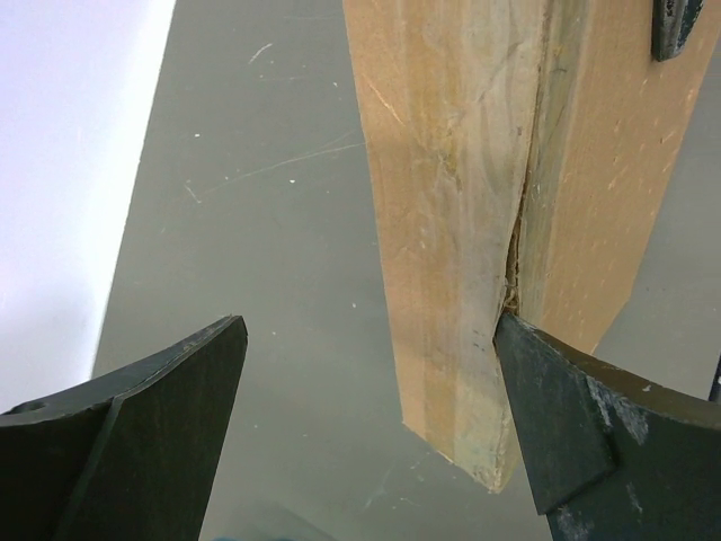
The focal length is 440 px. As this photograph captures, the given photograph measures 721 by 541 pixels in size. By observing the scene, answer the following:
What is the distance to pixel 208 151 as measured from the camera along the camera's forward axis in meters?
0.568

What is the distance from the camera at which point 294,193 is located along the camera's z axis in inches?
19.18

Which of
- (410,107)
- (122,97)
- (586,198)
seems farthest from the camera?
(122,97)

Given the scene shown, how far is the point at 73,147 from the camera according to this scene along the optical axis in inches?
23.93

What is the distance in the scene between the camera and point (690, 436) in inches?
2.33

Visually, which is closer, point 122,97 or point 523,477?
point 523,477

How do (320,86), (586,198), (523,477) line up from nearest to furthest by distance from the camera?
(586,198) < (523,477) < (320,86)

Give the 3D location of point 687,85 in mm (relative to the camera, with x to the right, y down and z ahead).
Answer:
(160, -93, 217)

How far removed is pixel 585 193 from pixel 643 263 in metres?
0.209

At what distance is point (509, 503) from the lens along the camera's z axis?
346mm

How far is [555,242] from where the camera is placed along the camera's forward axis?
0.145 meters

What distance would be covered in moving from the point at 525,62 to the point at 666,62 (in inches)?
4.62

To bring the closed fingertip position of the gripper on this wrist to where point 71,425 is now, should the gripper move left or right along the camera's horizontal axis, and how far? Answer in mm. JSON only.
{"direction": "left", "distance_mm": 45}

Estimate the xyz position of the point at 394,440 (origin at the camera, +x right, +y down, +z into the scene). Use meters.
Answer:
(0.026, 0.154, 0.400)

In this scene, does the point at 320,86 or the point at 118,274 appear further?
the point at 118,274

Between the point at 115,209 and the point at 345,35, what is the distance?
43.4cm

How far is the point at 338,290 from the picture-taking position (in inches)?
17.54

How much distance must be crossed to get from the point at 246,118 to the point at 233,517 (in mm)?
467

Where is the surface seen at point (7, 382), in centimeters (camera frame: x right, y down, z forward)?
(-49.9, 15.5, 60.4)

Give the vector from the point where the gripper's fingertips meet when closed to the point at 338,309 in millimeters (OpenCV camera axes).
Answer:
(-29, 19, 294)

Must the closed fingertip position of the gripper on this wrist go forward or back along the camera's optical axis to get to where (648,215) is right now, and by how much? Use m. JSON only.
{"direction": "forward", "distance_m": 0.115}

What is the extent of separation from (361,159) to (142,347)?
406 millimetres

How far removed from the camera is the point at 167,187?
607mm

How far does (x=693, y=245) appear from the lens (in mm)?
301

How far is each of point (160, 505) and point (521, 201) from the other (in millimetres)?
111

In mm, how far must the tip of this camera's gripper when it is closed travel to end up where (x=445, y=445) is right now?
107

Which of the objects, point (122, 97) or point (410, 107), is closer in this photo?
point (410, 107)
